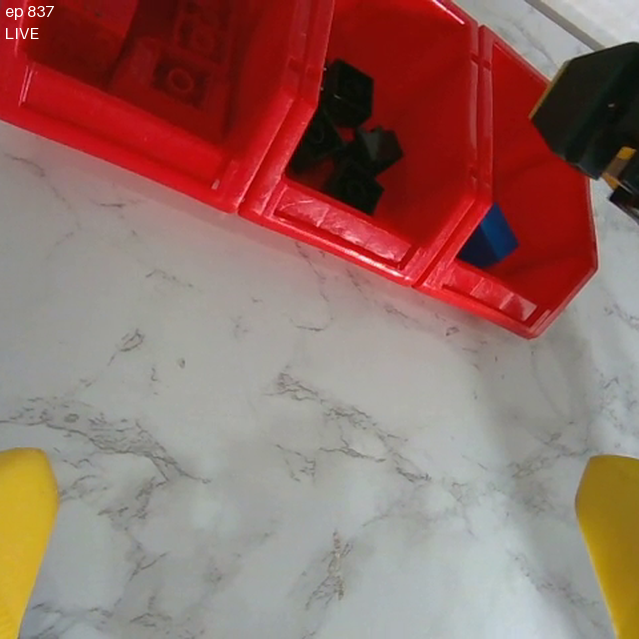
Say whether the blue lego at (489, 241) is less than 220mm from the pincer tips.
no
